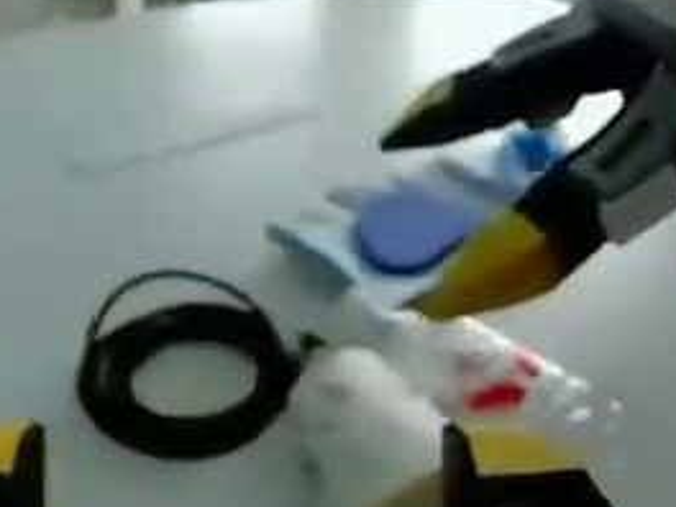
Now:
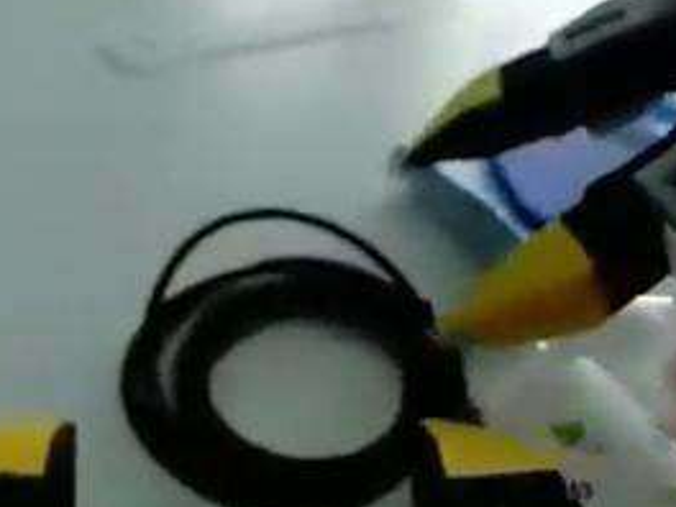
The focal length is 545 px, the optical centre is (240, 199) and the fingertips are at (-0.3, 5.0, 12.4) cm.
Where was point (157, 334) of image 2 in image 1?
[95, 361]
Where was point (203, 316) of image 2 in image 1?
[129, 347]
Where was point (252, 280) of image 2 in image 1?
[168, 320]
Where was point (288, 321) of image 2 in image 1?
[192, 351]
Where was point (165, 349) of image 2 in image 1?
[100, 373]
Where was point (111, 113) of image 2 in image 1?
[80, 209]
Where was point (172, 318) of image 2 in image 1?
[106, 349]
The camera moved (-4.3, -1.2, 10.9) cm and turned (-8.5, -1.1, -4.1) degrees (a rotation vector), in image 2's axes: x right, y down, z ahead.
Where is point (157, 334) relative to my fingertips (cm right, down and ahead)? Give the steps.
Match in image 1: (95, 361)
Lens distortion: too large to triangulate
Estimated depth ≈ 18.2 cm
Right of the camera = (x - centre x) * depth / focal length = (157 - 240) * 18.2 / 545 = -2.8 cm
Down from the camera = (y - centre y) * depth / focal length = (334 - 199) * 18.2 / 545 = 4.5 cm
Offset = (right, down, depth) - fingertips = (-2.8, 4.5, 18.2) - (-0.3, 5.0, 12.4) = (-2.5, -0.5, 5.8) cm
Would closing now pinch that exact spot? no
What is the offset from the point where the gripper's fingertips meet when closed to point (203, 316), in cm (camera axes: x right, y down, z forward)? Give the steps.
Match in image 1: (129, 347)
Lens distortion: too large to triangulate
Estimated depth ≈ 19.0 cm
Right of the camera = (x - centre x) * depth / focal length = (203 - 240) * 19.0 / 545 = -1.3 cm
Down from the camera = (y - centre y) * depth / focal length = (316 - 199) * 19.0 / 545 = 4.1 cm
Offset = (right, down, depth) - fingertips = (-1.3, 4.1, 19.0) - (-0.3, 5.0, 12.4) = (-1.0, -0.9, 6.6) cm
Would closing now pinch that exact spot? no
